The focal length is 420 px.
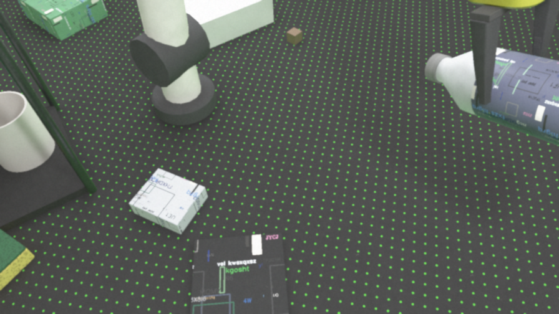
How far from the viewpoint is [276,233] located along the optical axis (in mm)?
621

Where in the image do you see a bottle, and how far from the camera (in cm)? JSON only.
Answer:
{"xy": [512, 90], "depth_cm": 36.5}

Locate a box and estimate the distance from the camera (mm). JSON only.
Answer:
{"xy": [169, 200], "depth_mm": 644}

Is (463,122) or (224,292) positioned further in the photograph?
(463,122)

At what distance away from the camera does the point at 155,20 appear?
0.635 meters

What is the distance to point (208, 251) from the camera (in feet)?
1.993

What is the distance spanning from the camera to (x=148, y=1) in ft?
1.998

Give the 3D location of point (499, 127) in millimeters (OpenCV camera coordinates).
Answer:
(389, -52, 751)

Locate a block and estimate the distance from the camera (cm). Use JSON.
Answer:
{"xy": [294, 36], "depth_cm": 91.0}

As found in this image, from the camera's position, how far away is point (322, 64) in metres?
0.882

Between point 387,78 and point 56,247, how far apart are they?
25.87 inches

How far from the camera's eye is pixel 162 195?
650 mm

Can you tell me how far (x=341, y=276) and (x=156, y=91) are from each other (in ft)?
1.563

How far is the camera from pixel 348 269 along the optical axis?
592 millimetres

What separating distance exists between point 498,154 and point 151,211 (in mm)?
570

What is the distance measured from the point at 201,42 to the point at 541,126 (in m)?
0.528

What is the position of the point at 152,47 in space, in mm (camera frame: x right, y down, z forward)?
(-197, -171, 660)

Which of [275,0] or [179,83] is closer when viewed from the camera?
[179,83]

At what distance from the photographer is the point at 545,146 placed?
0.720 meters

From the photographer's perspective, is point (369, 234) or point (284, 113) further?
point (284, 113)
